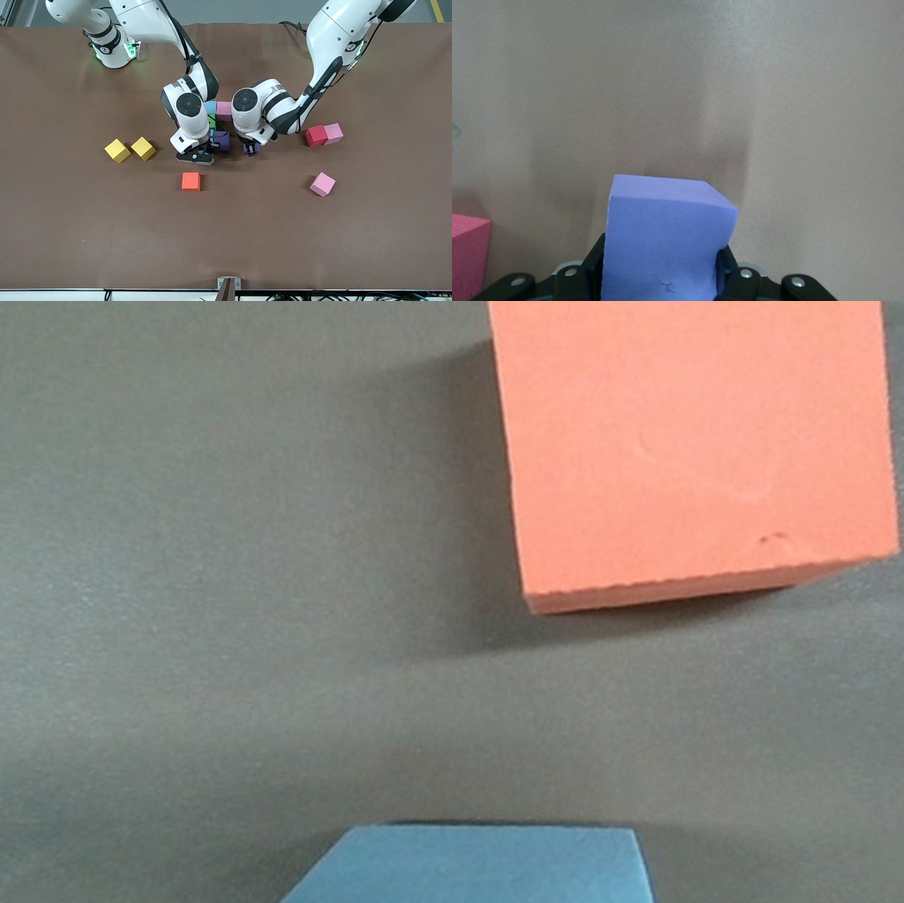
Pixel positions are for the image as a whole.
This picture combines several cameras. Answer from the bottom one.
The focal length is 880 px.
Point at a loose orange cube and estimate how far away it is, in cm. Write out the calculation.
Position in the image: (690, 380)
Edge pixels: (500, 405), (886, 358)
Apparent span = sqrt((886 - 500)^2 + (405 - 358)^2) = 389 px
Real span ≈ 5.9 cm
Distance from the camera = focal length * real span / apparent span = 880 * 5.9 / 389 = 13.3 cm
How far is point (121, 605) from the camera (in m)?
0.20
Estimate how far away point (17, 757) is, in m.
0.20
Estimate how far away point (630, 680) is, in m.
0.20
